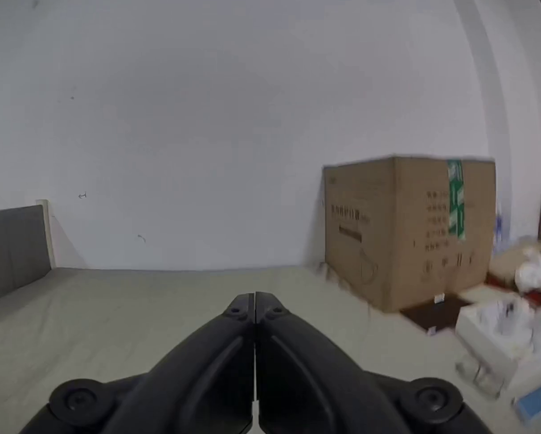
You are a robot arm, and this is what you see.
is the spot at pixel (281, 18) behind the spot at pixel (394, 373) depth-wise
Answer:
yes
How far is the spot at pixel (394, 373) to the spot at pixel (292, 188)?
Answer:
It's about 939 mm.
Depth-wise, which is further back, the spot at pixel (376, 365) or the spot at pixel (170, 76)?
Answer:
The spot at pixel (170, 76), it's more distant.
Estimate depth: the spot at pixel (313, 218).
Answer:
Roughly 1280 mm.
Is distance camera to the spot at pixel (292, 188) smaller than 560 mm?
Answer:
no
